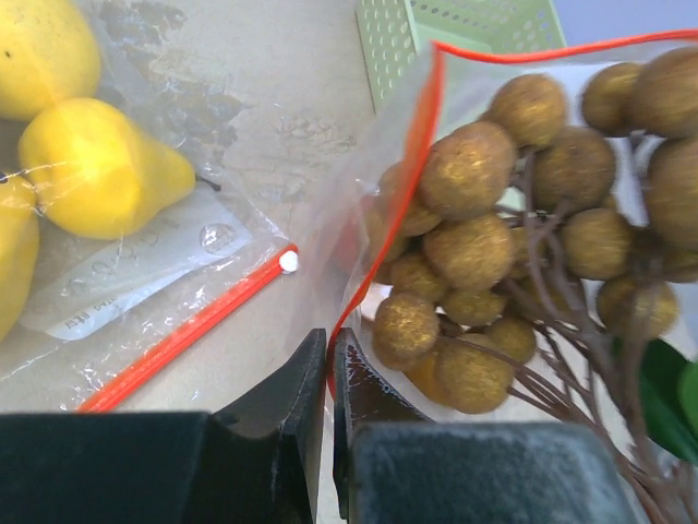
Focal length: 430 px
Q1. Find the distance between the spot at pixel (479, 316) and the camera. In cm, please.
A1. About 15 cm from the camera.

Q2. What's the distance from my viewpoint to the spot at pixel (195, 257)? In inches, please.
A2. Close to 11 in.

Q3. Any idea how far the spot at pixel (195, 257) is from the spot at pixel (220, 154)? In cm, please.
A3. Estimated: 8 cm.

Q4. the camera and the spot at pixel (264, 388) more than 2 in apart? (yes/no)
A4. yes

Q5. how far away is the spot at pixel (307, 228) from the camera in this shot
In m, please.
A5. Close to 0.33 m.

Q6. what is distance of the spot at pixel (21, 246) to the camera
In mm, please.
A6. It's roughly 208 mm from the lens.

